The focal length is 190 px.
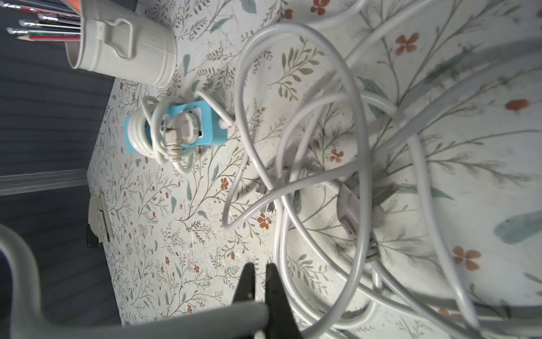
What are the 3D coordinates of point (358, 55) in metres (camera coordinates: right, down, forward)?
(0.075, -0.081, 0.148)

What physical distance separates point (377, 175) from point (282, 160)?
0.07 m

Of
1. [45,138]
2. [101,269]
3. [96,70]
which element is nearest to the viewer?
[96,70]

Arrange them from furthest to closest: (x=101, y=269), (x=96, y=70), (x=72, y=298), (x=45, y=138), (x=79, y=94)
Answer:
(x=101, y=269) > (x=72, y=298) > (x=45, y=138) > (x=79, y=94) > (x=96, y=70)

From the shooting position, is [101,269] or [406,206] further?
[101,269]

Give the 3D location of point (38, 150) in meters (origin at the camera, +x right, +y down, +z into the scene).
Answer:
(-0.710, -0.046, 0.601)

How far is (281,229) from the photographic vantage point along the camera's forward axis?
18.8 cm

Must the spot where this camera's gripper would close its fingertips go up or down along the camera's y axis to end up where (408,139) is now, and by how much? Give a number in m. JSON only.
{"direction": "up", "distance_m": 0.068}

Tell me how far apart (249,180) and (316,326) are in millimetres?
145

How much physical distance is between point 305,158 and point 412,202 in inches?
3.44

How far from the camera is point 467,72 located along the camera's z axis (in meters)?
0.12

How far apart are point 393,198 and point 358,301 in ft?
0.30

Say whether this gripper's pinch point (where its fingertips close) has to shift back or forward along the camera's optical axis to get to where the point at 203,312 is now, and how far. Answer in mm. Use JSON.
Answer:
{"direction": "back", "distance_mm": 40}

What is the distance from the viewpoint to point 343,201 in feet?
0.48

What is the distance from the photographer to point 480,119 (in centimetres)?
11.4

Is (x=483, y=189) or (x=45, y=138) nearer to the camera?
(x=483, y=189)

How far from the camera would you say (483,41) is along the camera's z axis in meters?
0.11

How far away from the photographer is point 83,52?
8.97 inches

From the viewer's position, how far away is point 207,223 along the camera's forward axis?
0.29m

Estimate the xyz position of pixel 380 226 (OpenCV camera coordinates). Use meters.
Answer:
(0.093, 0.044, 0.149)

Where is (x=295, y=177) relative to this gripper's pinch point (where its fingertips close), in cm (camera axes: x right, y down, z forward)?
(2.9, -4.1, 7.6)

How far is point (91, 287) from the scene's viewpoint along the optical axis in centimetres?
66.3

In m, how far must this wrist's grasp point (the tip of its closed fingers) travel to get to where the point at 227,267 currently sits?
0.20

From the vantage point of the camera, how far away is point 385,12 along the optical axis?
138mm

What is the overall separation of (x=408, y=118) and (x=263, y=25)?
16.2cm

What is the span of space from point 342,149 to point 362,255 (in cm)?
7.9

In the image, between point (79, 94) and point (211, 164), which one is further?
point (79, 94)
